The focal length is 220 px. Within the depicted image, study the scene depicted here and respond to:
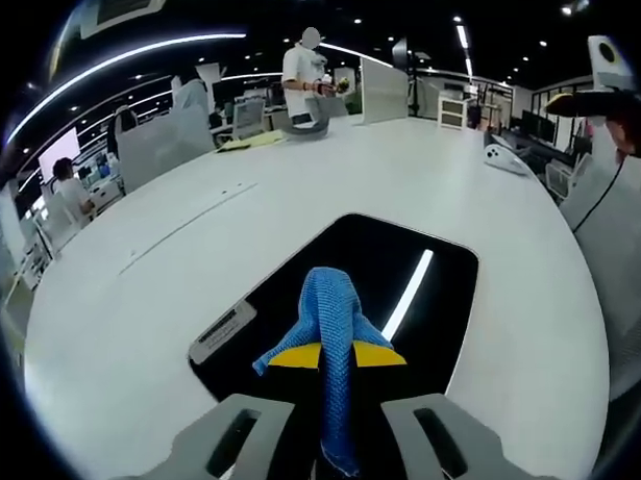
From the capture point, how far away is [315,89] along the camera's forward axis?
1.218 metres

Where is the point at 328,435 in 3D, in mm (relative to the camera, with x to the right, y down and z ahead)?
(2, 81, 64)

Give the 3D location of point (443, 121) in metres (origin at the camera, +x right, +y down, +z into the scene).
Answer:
(0.739, -0.737, 1.048)

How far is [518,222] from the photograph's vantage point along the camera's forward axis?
8.85 inches

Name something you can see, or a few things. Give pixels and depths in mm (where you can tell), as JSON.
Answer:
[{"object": "mirror", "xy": [422, 316]}, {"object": "cleaning cloth", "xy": [331, 328], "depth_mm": 109}, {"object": "white table", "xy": [142, 306]}]

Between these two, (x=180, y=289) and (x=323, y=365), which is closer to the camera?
(x=323, y=365)

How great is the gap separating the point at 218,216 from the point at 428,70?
23.908 feet

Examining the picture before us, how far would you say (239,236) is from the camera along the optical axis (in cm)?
24.9

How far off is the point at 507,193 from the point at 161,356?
1.808 ft

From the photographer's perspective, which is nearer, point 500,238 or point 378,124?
point 500,238

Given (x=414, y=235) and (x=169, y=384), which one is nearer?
(x=169, y=384)

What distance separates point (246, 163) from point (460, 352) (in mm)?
576

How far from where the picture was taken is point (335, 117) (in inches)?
57.05

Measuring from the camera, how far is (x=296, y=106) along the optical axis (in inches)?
53.73

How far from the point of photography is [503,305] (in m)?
0.132

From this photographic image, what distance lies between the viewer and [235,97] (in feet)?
10.519

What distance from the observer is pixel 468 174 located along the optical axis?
14.69 inches

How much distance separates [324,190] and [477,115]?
6168 millimetres
